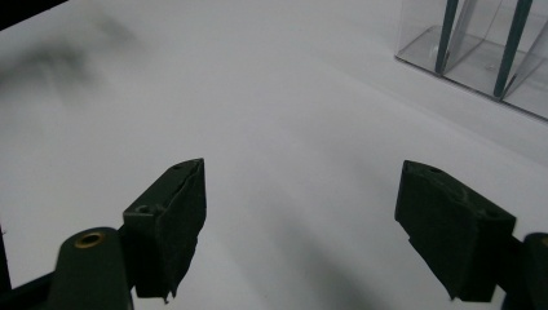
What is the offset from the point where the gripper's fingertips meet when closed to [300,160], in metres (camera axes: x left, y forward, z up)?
(-0.009, 0.074, 0.003)

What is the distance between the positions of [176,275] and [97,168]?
0.190 meters

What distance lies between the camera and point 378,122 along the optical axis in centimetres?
19.3

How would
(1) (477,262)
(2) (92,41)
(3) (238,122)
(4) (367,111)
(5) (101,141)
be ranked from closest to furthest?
(1) (477,262)
(4) (367,111)
(3) (238,122)
(5) (101,141)
(2) (92,41)

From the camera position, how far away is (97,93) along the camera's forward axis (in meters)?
0.286

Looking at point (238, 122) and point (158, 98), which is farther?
point (158, 98)

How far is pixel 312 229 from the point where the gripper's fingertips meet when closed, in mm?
58

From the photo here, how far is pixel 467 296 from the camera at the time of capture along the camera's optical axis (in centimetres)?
6.9

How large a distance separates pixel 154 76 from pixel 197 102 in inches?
2.92

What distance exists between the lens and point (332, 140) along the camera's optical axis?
0.628 ft

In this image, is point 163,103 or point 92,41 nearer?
point 163,103

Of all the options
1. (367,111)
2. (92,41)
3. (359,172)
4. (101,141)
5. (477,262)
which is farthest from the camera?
(92,41)

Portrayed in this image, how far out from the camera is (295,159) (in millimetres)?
188

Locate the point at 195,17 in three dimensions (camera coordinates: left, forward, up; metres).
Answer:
(0.096, 0.345, 0.170)

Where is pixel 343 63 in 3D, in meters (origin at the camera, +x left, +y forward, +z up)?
(-0.059, 0.237, 0.077)

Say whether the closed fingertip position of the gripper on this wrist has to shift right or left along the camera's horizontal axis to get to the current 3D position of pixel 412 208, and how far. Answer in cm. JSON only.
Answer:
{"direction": "right", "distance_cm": 3.4}

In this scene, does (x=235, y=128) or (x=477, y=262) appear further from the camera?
(x=235, y=128)

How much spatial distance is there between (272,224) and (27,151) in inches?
9.53

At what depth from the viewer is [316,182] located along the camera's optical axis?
17.4 cm

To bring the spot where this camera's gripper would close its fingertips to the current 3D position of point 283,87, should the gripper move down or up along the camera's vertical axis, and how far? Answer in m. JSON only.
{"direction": "up", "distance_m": 0.063}

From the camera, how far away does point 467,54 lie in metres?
0.180

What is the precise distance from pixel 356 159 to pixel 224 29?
22.5 centimetres

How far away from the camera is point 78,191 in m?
0.212

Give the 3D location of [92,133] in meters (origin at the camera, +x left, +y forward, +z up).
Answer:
(0.162, 0.249, 0.019)

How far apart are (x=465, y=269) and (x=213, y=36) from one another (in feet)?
1.012

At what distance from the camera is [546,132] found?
16.3 cm

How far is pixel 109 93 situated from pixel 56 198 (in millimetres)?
118
